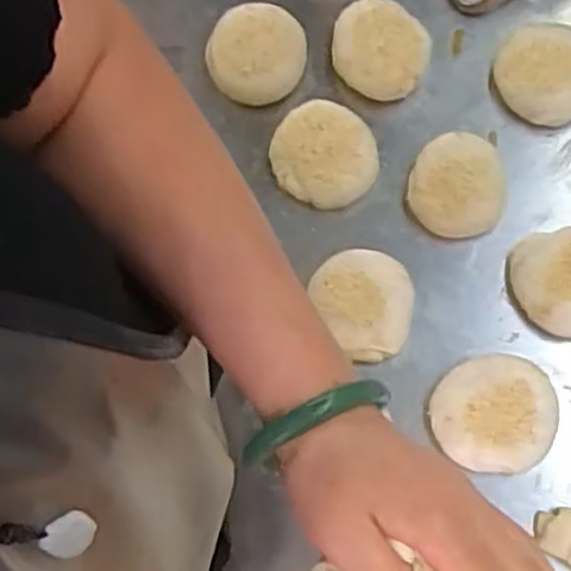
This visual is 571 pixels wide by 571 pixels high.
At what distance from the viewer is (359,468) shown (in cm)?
31.7

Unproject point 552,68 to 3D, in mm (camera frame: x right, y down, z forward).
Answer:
(192, -154, 567)

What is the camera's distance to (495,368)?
0.519 metres

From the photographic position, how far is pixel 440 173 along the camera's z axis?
1.802 ft

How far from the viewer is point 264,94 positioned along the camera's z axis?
0.606 meters

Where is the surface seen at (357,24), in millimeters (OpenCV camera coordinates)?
(54, -183, 591)

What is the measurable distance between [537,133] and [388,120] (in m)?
0.111

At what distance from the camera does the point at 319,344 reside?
355 mm

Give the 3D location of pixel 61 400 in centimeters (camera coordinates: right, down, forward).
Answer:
(-6.8, 3.7, 25.9)

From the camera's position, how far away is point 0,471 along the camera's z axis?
24.1cm

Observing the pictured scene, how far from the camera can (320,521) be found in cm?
31.5

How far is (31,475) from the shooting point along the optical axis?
0.821ft

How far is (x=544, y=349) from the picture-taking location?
539mm

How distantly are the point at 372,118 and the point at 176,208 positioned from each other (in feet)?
0.929
